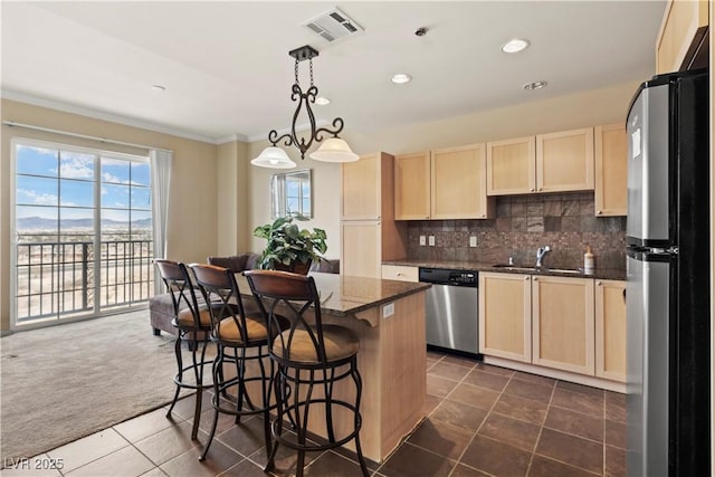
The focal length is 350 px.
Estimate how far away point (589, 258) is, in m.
3.151
